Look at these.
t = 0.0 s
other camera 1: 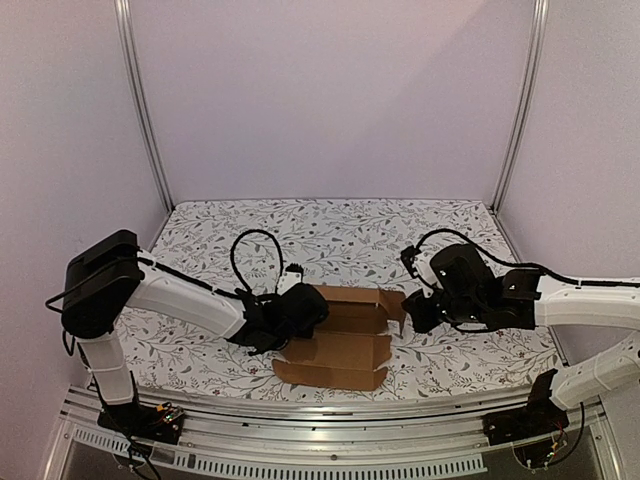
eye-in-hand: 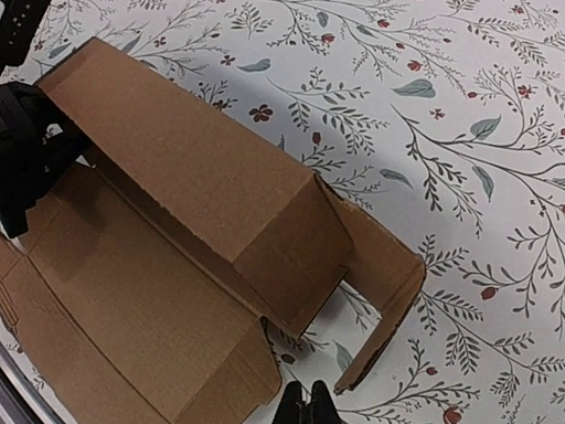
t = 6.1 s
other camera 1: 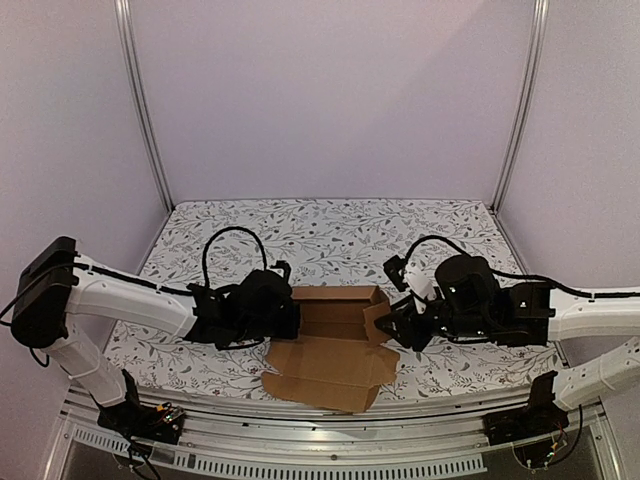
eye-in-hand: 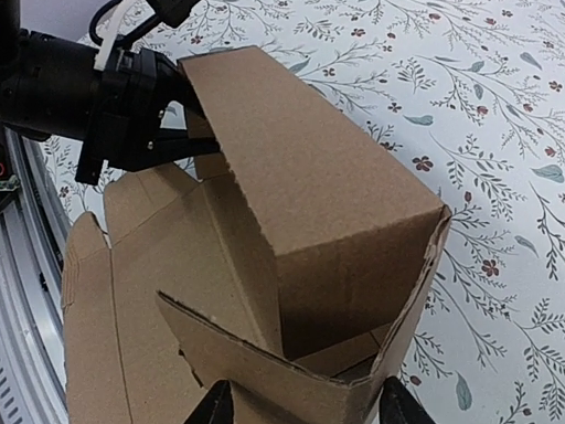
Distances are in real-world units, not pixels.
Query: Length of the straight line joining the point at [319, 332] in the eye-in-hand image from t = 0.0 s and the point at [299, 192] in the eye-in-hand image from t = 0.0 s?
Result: about 11.0 cm
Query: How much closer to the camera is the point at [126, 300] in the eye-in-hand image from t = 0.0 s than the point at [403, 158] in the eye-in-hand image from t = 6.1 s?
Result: 8.1 cm
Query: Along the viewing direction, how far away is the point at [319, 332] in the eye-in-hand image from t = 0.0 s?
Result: about 21.8 cm
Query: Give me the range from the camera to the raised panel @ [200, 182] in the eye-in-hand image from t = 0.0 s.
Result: about 14.6 cm
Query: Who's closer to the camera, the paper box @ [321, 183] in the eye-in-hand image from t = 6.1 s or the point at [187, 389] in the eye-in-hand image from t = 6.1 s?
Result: the paper box @ [321, 183] in the eye-in-hand image from t = 6.1 s
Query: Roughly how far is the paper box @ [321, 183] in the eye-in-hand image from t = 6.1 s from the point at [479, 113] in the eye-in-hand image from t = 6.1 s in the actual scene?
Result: about 29.3 cm
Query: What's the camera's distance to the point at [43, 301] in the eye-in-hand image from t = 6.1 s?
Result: about 30.3 cm
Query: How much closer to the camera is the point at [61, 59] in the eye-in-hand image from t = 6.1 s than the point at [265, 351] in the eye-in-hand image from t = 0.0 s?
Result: 4.3 cm
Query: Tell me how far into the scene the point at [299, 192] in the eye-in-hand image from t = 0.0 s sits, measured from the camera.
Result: about 14.3 cm
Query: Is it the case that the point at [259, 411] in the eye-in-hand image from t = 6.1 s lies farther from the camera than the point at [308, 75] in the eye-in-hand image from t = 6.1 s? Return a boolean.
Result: false
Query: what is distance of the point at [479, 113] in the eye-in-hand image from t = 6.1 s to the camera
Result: about 31.7 cm
